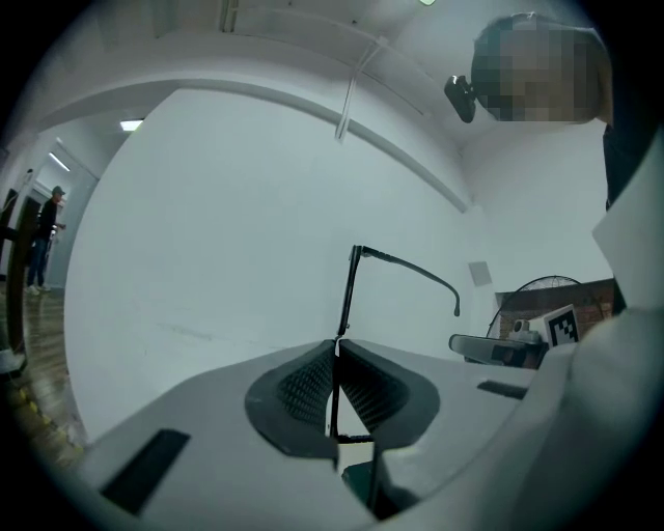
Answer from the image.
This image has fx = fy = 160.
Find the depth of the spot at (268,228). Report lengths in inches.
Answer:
Its depth is about 19.5 inches.
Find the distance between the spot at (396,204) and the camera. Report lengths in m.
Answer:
0.767 meters, roughly.
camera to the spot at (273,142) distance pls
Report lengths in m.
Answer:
0.542 meters, roughly.
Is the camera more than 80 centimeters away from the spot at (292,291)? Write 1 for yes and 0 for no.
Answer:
0
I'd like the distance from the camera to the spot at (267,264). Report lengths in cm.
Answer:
The camera is 48.0 centimeters from the spot at (267,264).
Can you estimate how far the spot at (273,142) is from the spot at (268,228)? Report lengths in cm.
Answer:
Roughly 39.9 centimeters.
